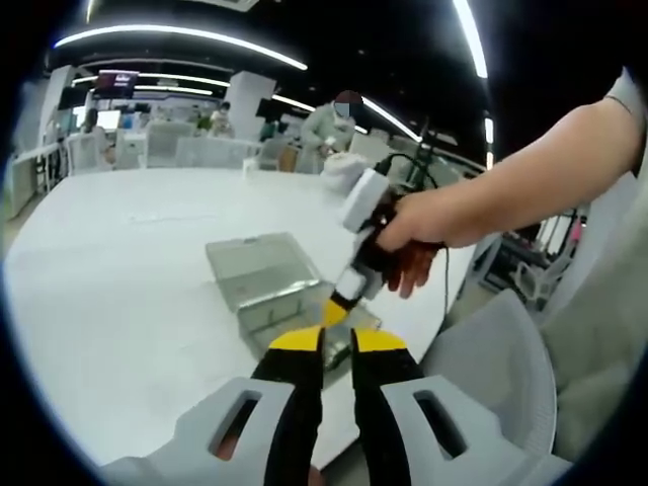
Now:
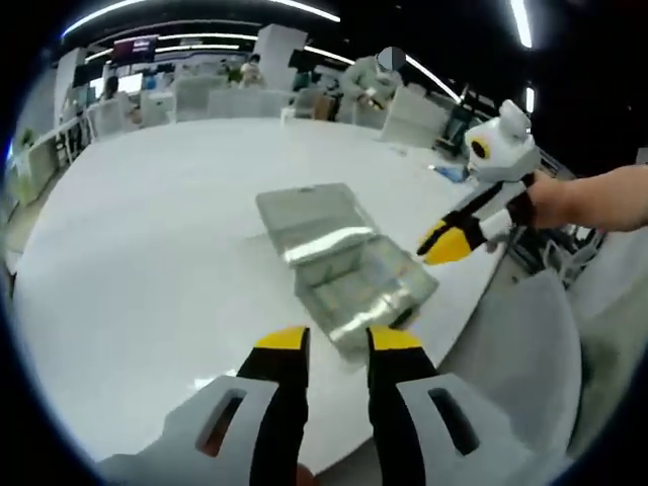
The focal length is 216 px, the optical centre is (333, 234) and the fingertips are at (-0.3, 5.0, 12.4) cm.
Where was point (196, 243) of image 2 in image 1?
[153, 286]
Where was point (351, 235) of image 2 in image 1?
[294, 281]
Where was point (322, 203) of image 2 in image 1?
[266, 251]
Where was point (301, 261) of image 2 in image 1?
[243, 306]
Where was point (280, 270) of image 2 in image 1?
[226, 315]
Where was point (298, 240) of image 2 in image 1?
[242, 287]
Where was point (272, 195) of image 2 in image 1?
[220, 245]
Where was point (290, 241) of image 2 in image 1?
[235, 288]
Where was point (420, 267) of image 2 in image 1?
[364, 309]
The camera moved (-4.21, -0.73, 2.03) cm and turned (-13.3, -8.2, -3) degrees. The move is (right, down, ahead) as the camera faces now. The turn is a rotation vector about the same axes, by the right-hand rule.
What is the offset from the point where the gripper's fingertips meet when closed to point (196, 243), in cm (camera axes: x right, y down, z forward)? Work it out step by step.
Match in image 1: (153, 286)
Lens distortion: too large to triangulate
Depth: about 27.4 cm
Right of the camera: about -20.3 cm
Down from the camera: about 1.3 cm
From the fingertips = (right, down, depth) - fingertips = (-20.3, 1.3, 27.4) - (-0.3, 5.0, 12.4) = (-20.0, -3.7, 15.0) cm
Between the fingers? no
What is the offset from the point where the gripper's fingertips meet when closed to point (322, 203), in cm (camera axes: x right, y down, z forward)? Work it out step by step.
Match in image 1: (266, 251)
Lens distortion: too large to triangulate
Depth: about 33.2 cm
Right of the camera = (x - centre x) * depth / focal length = (322 - 333) * 33.2 / 216 = -1.7 cm
Down from the camera = (y - centre y) * depth / focal length = (203 - 234) * 33.2 / 216 = -4.8 cm
From the fingertips = (right, down, depth) - fingertips = (-1.7, -4.8, 33.2) - (-0.3, 5.0, 12.4) = (-1.4, -9.8, 20.8) cm
Between the fingers? no
